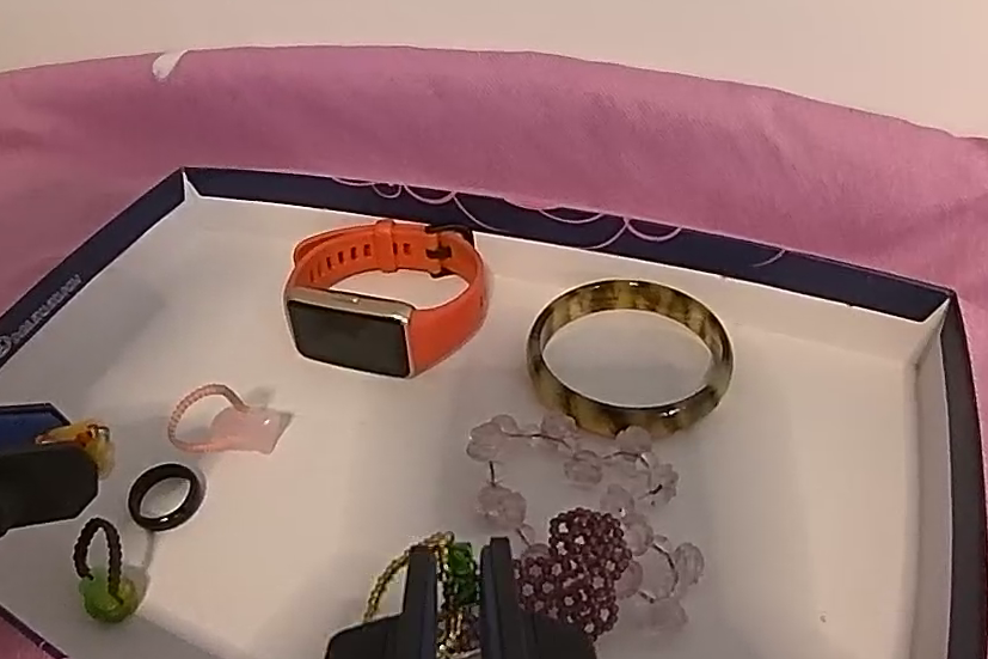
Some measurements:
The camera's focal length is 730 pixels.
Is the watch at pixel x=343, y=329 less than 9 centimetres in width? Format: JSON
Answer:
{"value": true}
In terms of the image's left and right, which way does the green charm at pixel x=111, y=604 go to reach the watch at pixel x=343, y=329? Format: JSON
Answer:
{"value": "right"}
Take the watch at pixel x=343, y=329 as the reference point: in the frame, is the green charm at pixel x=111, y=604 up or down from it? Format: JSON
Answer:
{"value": "down"}
